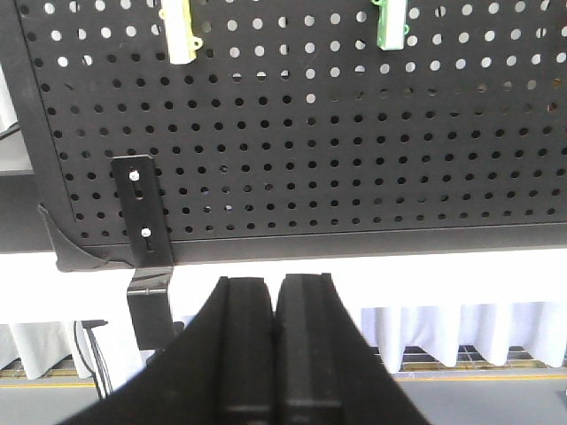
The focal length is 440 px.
Would you say the black bracket at (146, 222) sits under 700 mm away from the camera? Write 1 for yes and 0 for no. If it isn't there, say "absent". Answer: 1
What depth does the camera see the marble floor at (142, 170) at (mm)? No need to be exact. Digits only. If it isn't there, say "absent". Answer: absent
Is the surface at (51, 347) nearer than 600 mm to the camera or not? Write 1 for yes and 0 for no. Answer: 0
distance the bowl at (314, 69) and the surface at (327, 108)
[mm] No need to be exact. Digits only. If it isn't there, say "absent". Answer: absent
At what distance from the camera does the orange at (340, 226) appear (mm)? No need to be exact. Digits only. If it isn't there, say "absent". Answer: absent
